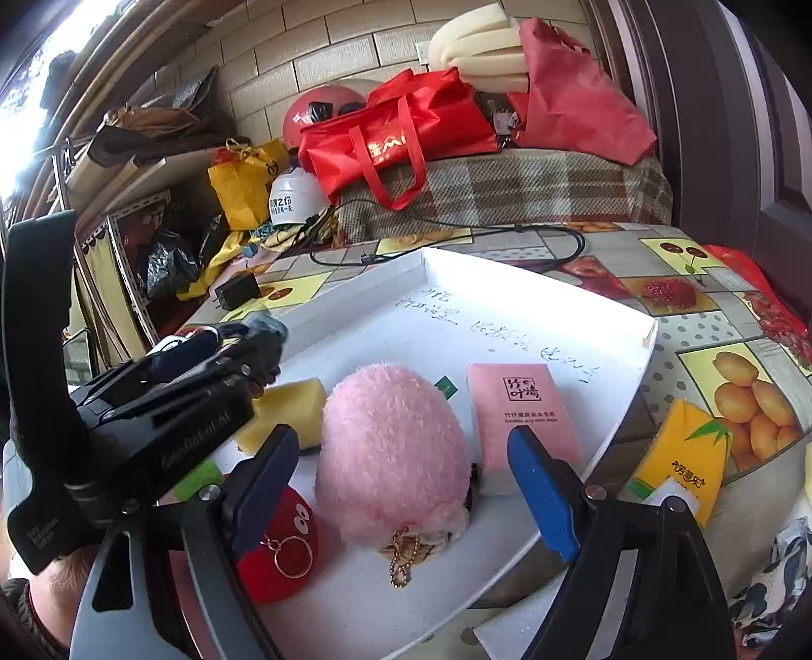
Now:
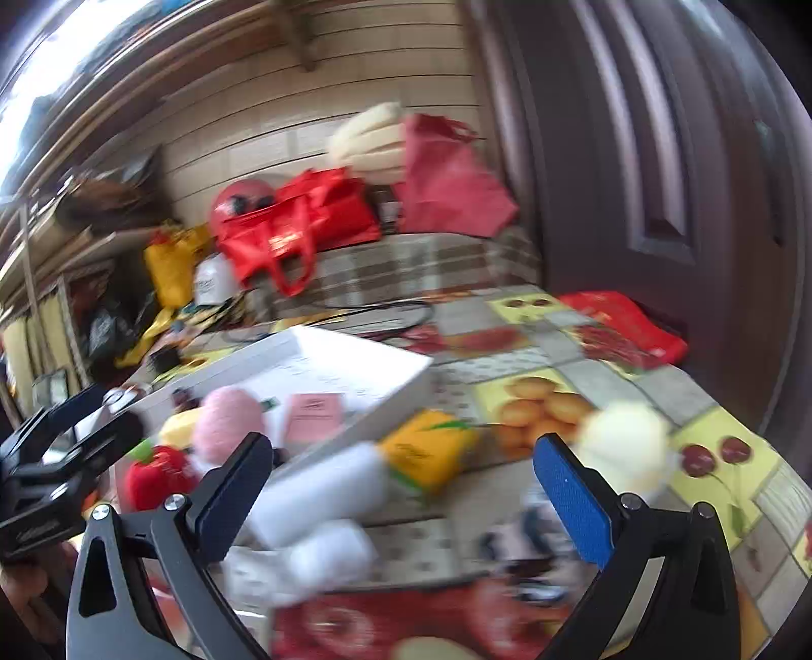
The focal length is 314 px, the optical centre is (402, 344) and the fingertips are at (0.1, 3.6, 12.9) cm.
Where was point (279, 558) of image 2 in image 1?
out of view
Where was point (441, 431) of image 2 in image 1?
[703, 440]
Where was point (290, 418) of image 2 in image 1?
[486, 412]
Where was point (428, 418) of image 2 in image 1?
[682, 417]
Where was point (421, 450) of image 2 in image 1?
[693, 473]
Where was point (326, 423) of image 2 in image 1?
[554, 427]
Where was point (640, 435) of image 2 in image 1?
out of view
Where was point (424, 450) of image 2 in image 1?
[696, 472]
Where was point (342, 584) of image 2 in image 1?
out of view
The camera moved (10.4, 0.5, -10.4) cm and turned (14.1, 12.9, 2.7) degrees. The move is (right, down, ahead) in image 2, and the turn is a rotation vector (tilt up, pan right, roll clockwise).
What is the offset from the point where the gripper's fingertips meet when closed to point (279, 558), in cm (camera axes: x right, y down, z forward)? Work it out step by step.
Same point in image 1: out of view, so can't triangulate
Estimated depth ~ 12.4 cm
Right of the camera ~ -6.3 cm
Down from the camera ~ 11.0 cm
Offset = (right, down, depth) - fingertips = (-6.3, 11.0, 12.4) - (0.1, 3.6, 12.9) = (-6.4, 7.4, -0.5) cm
Between the fingers? no
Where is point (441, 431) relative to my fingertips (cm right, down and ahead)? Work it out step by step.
Same point in image 1: (703, 440)
Lens distortion: too large to triangulate
Estimated depth ~ 21.7 cm
Right of the camera ~ 2.8 cm
Down from the camera ~ 6.2 cm
Offset = (right, down, depth) - fingertips = (2.8, 6.2, 21.7) - (0.1, 3.6, 12.9) = (2.7, 2.6, 8.8) cm
Between the fingers? no
